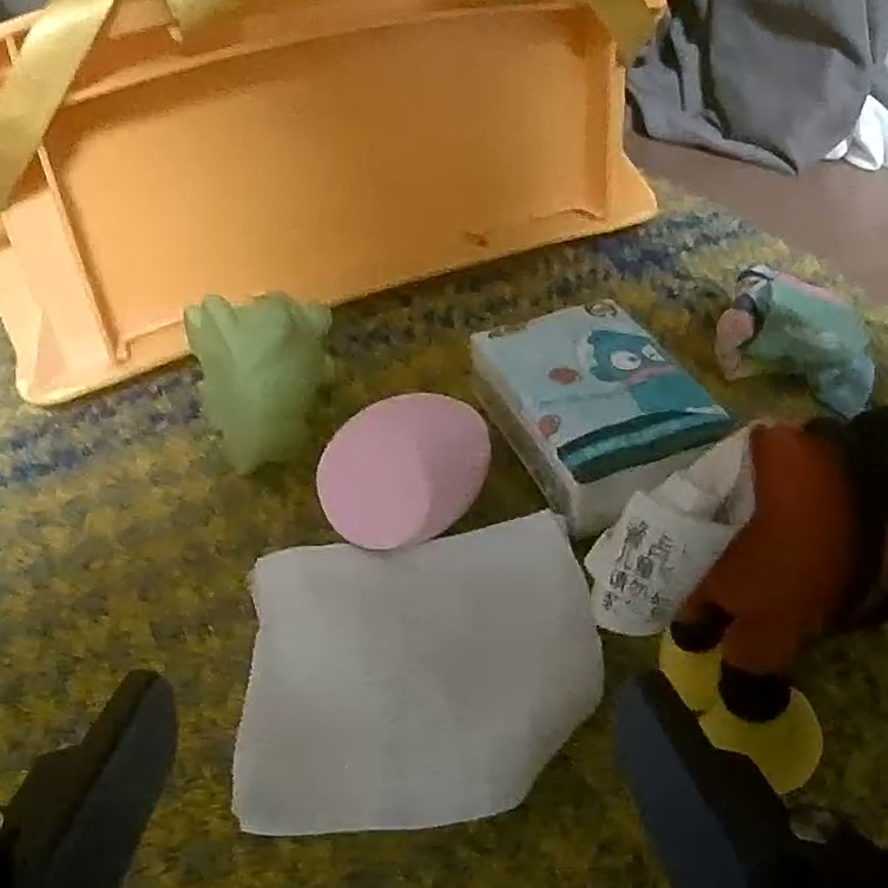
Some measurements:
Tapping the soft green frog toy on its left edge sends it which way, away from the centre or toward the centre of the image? toward the centre
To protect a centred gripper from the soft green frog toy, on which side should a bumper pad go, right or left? left
